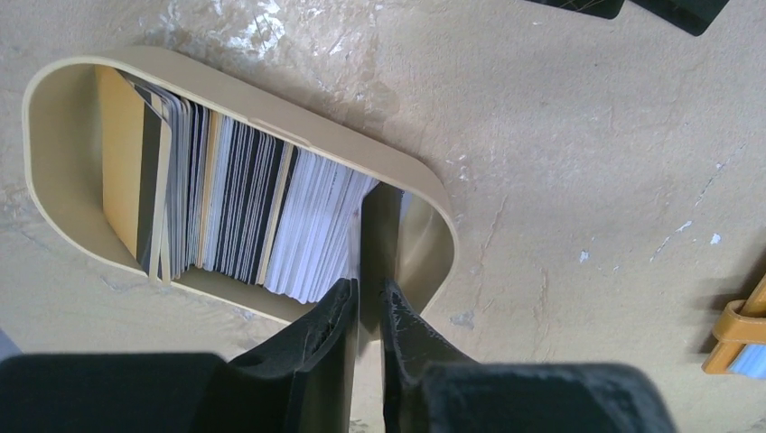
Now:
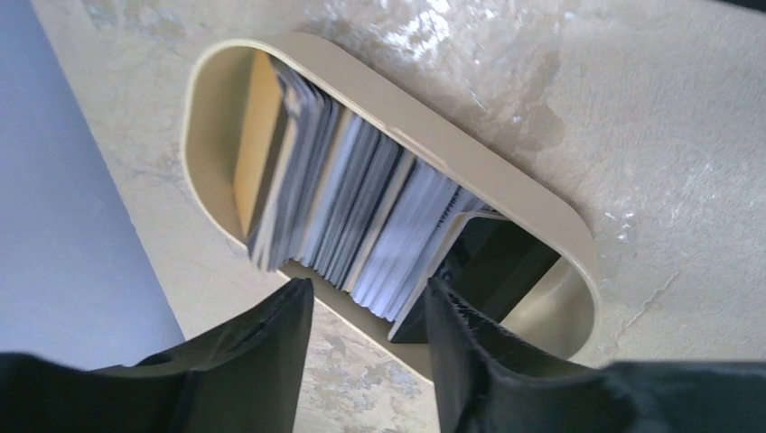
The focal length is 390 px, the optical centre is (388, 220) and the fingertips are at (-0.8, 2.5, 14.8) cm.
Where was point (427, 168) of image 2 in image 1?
[307, 152]
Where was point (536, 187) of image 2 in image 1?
[390, 151]
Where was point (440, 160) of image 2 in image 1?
[312, 143]
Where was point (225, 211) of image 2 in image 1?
[101, 238]
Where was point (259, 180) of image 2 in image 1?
[138, 192]
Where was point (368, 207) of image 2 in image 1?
[262, 196]
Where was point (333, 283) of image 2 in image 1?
[244, 280]
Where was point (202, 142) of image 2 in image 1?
[51, 171]
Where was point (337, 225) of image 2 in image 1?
[232, 221]
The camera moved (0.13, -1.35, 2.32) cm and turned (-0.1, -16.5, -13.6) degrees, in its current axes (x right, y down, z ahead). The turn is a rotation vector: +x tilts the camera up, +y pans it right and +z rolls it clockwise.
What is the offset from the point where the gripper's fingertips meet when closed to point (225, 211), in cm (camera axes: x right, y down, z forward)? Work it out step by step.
In image 1: (101, 238)
Lens distortion: small, but there's too little parallax to triangulate reliably
Depth ≈ 19.7 cm
Right of the camera = (x - centre x) * depth / focal length = (225 - 388) * 19.7 / 390 = -8.2 cm
Down from the camera = (y - centre y) * depth / focal length = (211 - 220) * 19.7 / 390 = -0.5 cm
Offset = (right, down, depth) - fingertips = (-8.2, -0.5, 19.7) - (-0.8, 2.5, 14.8) = (-7.4, -3.0, 4.9) cm
Between the fingers? no
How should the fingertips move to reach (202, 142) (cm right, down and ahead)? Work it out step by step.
In image 1: (51, 171)
Lens distortion: small, but there's too little parallax to triangulate reliably
Depth ≈ 18.1 cm
Right of the camera = (x - centre x) * depth / focal length = (202 - 388) * 18.1 / 390 = -8.6 cm
Down from the camera = (y - centre y) * depth / focal length = (142 - 220) * 18.1 / 390 = -3.6 cm
Offset = (right, down, depth) - fingertips = (-8.6, -3.6, 18.1) - (-0.8, 2.5, 14.8) = (-7.8, -6.1, 3.3) cm
Between the fingers? no
